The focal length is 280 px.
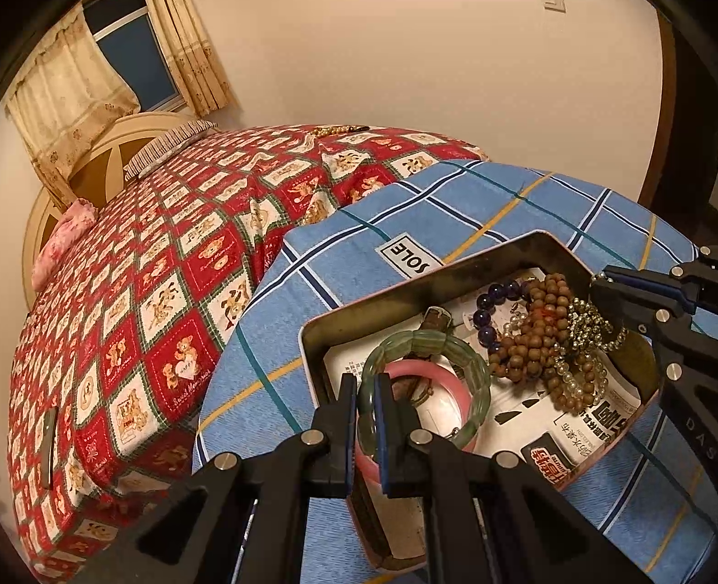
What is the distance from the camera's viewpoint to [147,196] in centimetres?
74.3

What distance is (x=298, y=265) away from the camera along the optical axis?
23.5 cm

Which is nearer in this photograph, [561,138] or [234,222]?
[234,222]

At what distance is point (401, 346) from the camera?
0.15 metres

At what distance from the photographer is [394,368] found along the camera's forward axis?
0.15 meters

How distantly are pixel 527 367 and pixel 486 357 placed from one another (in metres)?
0.04

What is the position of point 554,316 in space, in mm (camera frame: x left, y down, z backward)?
(-112, 12, -133)

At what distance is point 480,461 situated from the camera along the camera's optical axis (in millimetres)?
65

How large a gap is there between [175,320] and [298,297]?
16.2cm

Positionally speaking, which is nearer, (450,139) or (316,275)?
(316,275)

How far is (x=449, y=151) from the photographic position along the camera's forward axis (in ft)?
1.31

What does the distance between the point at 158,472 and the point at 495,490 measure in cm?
36.2

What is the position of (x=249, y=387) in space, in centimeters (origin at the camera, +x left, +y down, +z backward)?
(7.8, 6.7, -18.1)

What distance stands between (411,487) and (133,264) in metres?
0.55

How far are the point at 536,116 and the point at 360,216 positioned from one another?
0.85 m

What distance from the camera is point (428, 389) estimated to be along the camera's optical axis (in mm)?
158

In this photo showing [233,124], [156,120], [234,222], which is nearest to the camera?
[234,222]

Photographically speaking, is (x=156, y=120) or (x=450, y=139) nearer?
(x=450, y=139)

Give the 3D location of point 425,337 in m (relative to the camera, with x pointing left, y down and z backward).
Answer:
(-0.037, 0.025, -0.150)

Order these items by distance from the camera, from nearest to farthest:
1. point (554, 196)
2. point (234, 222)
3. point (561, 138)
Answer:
1. point (554, 196)
2. point (234, 222)
3. point (561, 138)

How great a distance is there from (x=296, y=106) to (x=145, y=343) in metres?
1.47

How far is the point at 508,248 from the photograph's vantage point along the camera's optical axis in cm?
17.5

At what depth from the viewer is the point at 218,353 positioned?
0.24 meters
